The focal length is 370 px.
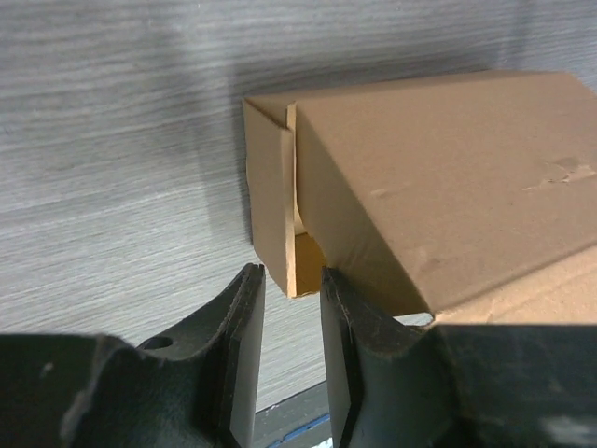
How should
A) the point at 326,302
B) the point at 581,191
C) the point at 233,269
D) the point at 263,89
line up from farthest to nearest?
the point at 233,269 → the point at 263,89 → the point at 581,191 → the point at 326,302

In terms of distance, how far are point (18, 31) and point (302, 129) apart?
10.7 centimetres

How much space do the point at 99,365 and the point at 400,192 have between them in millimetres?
107

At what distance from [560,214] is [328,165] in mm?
84

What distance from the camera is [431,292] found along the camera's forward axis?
10.1 centimetres

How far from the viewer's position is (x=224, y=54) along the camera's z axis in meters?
0.16

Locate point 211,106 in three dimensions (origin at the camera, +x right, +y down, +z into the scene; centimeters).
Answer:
(-4.2, -5.6, 17.3)

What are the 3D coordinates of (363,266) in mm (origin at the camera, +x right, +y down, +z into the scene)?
(22, 14, 125)

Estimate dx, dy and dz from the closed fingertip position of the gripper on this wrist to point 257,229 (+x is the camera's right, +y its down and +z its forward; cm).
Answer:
(-2.0, -1.7, 5.6)

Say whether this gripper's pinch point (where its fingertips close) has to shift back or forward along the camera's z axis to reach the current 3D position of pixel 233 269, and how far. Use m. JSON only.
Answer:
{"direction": "forward", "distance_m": 0.078}

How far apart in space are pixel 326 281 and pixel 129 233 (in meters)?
0.12

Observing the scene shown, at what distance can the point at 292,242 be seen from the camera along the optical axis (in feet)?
0.56

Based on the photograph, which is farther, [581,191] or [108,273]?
[108,273]

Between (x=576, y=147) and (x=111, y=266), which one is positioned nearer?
(x=576, y=147)

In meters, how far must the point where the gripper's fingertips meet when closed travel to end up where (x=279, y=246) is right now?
0.03

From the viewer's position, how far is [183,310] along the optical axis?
22.5 centimetres

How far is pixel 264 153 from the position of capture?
0.17 meters

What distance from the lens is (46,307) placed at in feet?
0.60

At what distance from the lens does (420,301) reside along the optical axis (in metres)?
0.10

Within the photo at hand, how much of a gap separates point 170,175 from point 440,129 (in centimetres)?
12.6

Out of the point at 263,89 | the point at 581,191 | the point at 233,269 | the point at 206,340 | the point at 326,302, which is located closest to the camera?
the point at 206,340

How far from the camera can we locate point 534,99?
175mm

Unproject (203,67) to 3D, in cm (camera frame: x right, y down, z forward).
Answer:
(-4.3, -7.1, 16.2)

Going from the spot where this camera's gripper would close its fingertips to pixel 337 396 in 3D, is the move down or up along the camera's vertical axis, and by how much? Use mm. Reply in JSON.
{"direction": "down", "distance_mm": 23}

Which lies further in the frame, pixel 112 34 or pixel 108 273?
pixel 108 273

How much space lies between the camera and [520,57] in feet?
0.82

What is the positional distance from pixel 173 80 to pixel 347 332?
5.31 inches
